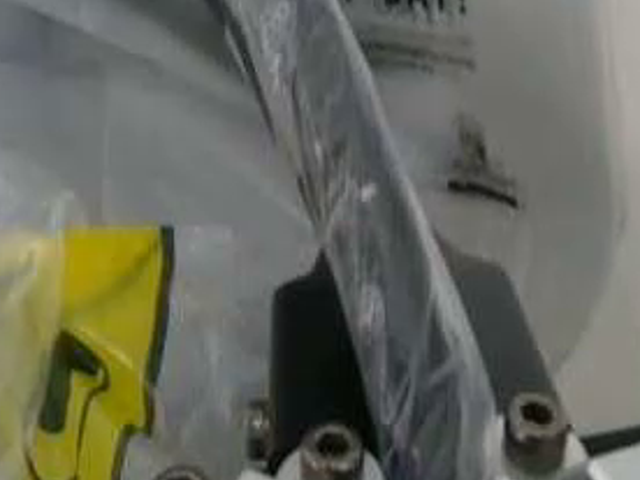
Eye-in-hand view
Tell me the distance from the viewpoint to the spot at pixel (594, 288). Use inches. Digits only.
11.4
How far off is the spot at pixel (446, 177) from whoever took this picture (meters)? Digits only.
0.345
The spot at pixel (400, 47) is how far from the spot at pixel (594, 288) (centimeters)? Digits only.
11.0
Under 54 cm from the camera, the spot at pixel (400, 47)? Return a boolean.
true
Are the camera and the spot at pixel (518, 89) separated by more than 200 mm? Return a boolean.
true
